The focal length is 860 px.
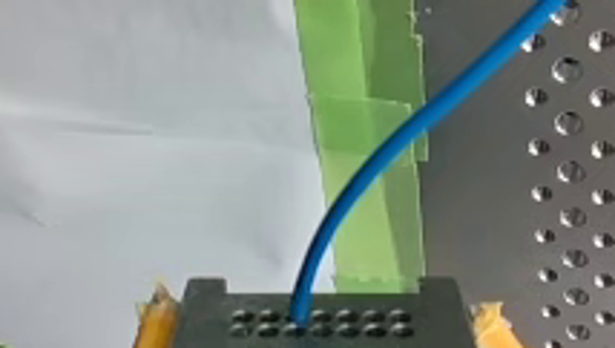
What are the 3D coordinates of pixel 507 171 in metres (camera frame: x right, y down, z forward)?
(0.070, -0.001, 0.306)

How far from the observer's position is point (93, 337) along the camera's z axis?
49.1cm

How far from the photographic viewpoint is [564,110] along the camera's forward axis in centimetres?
28.2

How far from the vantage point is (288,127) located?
33.2cm

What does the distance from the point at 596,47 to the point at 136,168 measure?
20.8cm

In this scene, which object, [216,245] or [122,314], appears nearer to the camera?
[216,245]

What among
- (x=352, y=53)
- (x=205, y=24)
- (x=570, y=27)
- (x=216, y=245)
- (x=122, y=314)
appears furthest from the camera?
(x=122, y=314)

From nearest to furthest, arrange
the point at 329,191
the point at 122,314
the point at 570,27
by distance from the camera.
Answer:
the point at 570,27
the point at 329,191
the point at 122,314

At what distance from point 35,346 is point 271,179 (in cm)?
24.9

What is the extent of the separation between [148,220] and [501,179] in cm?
17.6

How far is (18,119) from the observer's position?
407 mm

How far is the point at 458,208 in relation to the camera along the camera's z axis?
32.4 centimetres

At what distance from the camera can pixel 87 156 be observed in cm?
40.0

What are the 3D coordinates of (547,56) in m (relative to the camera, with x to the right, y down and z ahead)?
(0.075, -0.037, 0.272)

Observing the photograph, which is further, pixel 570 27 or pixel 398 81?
pixel 398 81

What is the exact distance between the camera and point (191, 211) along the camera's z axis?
0.388 meters

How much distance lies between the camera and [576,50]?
0.877 feet

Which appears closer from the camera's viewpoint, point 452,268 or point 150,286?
point 452,268

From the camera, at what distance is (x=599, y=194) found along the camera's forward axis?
11.86 inches

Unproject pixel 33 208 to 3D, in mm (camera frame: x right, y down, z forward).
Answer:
(-142, 18, 447)

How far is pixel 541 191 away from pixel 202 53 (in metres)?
0.135

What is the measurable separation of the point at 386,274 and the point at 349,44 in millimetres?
109

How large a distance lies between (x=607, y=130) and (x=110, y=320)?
297 mm
